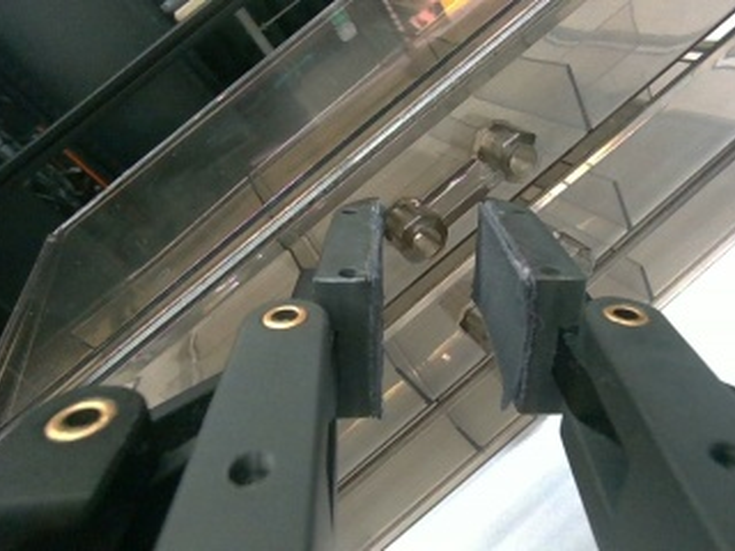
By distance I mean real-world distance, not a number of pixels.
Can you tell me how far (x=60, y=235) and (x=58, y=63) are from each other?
1403 millimetres

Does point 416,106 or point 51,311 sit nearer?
point 416,106

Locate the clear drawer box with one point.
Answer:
[205,230]

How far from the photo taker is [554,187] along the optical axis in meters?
0.115

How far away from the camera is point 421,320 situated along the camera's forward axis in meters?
0.120

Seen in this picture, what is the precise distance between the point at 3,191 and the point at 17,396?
106.3 centimetres

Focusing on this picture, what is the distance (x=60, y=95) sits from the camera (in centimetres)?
137.4

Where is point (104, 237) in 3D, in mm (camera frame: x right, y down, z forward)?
(-105, -15, 208)

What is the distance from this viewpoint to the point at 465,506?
0.148 m

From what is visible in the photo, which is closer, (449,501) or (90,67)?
(449,501)

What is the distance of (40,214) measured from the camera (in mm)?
1382

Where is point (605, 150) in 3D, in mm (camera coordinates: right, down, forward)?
(58, -30, 117)

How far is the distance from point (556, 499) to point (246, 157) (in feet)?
0.564

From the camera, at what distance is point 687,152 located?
0.414 feet

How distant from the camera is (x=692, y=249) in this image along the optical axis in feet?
0.476

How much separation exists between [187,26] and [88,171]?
938 millimetres

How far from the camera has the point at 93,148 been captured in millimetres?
1616

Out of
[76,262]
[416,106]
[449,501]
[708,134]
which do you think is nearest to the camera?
[416,106]
